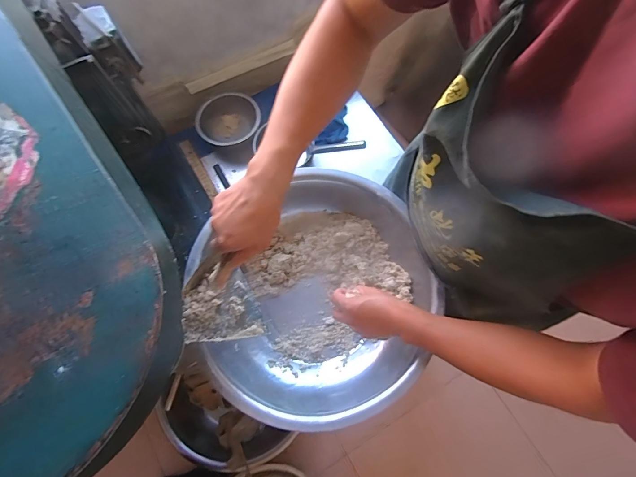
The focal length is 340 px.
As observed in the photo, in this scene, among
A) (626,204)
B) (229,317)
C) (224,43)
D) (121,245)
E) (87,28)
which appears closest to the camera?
(626,204)

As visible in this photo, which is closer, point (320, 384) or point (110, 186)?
point (110, 186)

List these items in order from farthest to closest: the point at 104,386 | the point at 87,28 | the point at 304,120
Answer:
the point at 87,28
the point at 304,120
the point at 104,386

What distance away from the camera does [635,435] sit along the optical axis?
0.952 ft

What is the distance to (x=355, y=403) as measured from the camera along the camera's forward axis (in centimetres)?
56.5

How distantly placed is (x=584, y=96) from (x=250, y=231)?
0.33 m

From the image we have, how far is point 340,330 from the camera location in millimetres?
695

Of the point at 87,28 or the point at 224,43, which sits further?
the point at 224,43

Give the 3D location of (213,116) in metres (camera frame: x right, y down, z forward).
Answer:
(-0.311, -0.361, 1.023)

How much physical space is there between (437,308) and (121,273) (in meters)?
0.48

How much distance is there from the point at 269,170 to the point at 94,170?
173 millimetres

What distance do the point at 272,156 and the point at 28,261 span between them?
0.812ft

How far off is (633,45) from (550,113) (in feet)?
0.19

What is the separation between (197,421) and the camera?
121.5 centimetres

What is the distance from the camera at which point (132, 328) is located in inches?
10.70

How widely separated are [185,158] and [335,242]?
56.2 cm

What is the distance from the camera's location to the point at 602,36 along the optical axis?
0.648 feet

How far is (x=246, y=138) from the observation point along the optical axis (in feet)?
3.19

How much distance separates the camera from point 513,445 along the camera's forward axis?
1457 mm

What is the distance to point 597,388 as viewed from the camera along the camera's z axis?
0.33m

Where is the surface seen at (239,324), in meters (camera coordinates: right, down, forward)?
(-0.124, 0.136, 0.545)

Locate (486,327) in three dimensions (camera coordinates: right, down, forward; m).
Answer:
(0.223, 0.117, 0.456)
